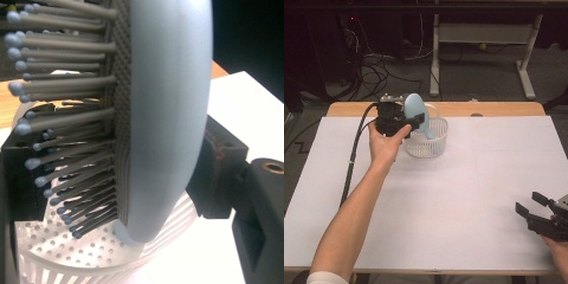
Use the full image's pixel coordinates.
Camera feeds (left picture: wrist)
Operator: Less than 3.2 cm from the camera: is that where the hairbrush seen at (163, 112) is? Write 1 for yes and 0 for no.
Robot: 0
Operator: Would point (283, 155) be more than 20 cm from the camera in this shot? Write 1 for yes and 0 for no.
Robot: 1
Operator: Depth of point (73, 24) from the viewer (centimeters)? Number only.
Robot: 7.2
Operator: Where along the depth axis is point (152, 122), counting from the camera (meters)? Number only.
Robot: 0.064
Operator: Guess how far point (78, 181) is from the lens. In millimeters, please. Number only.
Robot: 86
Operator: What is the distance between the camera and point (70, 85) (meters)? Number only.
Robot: 0.071
